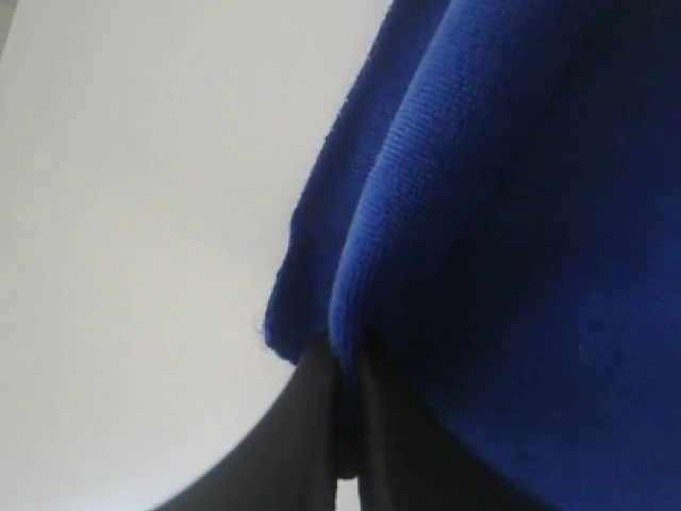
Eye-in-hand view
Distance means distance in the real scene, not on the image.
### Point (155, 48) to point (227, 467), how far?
22.6 cm

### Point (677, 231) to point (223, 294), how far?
14.9 cm

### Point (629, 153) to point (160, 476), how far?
19.8 cm

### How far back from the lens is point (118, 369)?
23.2 cm

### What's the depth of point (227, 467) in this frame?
6.9 cm

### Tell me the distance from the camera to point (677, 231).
11.2 cm

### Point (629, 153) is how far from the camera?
11.7 cm

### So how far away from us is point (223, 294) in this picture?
20.3 cm

